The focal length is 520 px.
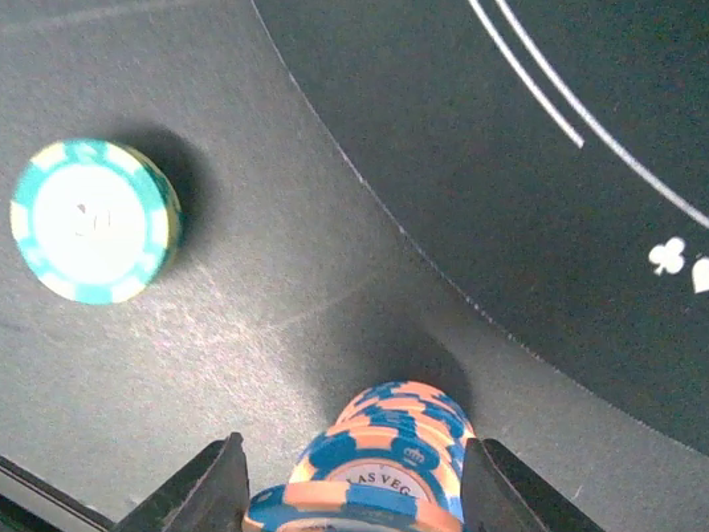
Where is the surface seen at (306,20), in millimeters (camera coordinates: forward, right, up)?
(128, -12, 60)

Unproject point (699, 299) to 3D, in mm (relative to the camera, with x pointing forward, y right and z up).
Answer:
(132, 87, -8)

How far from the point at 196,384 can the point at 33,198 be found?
6.4 centimetres

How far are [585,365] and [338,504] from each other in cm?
8.8

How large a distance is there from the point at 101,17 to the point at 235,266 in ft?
0.24

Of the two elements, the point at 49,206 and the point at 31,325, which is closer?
the point at 49,206

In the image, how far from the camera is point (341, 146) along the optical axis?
132 millimetres

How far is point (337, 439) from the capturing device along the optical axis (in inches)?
4.38

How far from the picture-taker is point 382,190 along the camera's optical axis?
133 millimetres

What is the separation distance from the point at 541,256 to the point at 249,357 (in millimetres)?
82

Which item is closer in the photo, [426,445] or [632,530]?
[426,445]

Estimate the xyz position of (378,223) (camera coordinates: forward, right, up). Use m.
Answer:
(0.136, 0.006, 0.011)

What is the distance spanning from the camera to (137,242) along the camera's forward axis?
0.12 metres

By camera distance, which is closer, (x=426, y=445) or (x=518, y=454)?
(x=426, y=445)

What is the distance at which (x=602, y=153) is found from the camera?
0.420 ft

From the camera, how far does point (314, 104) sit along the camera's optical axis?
13.1 centimetres

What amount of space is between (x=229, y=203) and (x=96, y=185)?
3.3 cm

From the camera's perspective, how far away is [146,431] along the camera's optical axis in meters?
0.15

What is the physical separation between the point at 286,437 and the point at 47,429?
0.241 feet

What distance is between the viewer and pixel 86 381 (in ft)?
0.48

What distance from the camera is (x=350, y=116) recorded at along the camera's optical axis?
0.13 metres
